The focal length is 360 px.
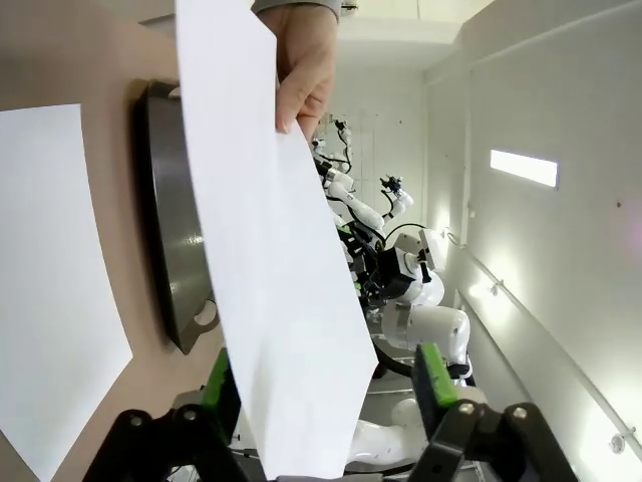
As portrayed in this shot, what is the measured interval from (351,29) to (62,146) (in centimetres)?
436.1

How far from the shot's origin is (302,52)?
0.251 m

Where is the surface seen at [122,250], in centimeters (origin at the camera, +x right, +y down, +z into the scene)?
(-23.1, 1.0, 38.4)

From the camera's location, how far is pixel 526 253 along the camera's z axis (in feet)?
8.543

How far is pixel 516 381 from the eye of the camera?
265.2 centimetres

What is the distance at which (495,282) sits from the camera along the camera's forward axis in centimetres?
312.1

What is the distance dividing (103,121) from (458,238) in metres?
4.158

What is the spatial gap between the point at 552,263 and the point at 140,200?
2.661 m

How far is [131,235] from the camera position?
0.406 m

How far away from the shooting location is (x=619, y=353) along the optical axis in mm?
1467

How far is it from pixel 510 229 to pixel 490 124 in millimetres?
1047

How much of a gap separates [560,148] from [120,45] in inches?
102.56

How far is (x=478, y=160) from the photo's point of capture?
11.195ft

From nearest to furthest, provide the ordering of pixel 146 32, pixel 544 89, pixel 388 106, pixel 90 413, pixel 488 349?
pixel 90 413 → pixel 146 32 → pixel 544 89 → pixel 488 349 → pixel 388 106

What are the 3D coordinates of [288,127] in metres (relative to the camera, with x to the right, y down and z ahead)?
(-0.021, -0.081, 0.248)

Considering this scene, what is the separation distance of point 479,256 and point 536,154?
4.563ft

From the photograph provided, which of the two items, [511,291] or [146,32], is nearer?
[146,32]

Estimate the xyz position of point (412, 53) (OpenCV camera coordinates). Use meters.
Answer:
(1.237, -2.467, 4.198)

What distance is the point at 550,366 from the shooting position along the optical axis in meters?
2.179

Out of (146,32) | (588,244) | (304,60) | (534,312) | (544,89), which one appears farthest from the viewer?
(534,312)

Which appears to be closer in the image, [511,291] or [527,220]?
[527,220]

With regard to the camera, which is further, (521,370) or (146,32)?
(521,370)

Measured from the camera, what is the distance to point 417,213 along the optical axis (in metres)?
5.272
